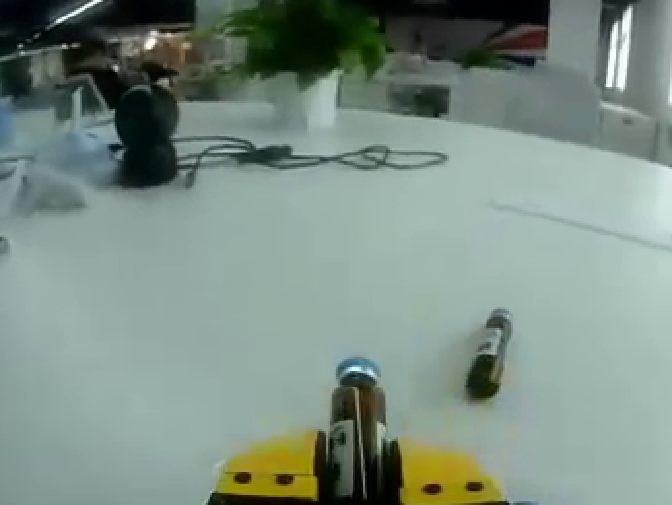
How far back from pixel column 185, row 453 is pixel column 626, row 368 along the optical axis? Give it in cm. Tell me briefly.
3.5 centimetres farther.
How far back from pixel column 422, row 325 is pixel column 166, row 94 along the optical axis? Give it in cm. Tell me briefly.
24.7 centimetres farther.
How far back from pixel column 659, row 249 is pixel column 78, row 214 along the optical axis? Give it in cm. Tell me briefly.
9.1 centimetres farther.
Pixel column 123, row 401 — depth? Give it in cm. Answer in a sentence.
The depth is 19.5 centimetres.
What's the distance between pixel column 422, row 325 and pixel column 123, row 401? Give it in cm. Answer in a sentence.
It's about 19.0 centimetres.
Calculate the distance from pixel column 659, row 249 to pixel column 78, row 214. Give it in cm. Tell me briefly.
Straight line: 68.8 centimetres.
